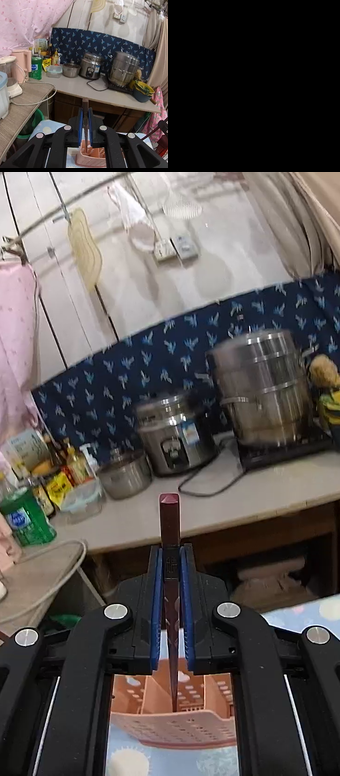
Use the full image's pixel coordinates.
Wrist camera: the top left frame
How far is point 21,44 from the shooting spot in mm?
605

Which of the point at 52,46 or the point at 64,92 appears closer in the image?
the point at 64,92

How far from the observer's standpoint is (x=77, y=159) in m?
0.247

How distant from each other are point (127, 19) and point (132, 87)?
940mm

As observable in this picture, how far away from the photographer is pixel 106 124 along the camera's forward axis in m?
1.140

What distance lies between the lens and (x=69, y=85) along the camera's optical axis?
76.9 centimetres

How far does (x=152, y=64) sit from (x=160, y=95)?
0.423 metres

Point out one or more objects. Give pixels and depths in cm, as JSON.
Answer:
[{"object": "dotted blue cloth", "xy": [49, 129], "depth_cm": 39.3}, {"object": "pink basket", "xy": [91, 160], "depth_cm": 21.0}]

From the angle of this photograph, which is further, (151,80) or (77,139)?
(151,80)

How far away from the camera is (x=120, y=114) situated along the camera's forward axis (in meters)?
0.849

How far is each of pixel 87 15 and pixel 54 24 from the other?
0.450m

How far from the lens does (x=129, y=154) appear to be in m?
0.046

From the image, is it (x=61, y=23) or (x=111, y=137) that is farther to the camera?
(x=61, y=23)

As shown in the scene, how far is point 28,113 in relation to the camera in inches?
14.60

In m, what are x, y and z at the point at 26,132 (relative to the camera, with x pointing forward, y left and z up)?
(0.499, 0.424, -0.354)

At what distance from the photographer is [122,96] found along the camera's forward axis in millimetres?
788

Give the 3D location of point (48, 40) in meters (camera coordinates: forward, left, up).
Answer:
(1.080, 0.487, 0.598)

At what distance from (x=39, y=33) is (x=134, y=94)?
122.6 cm
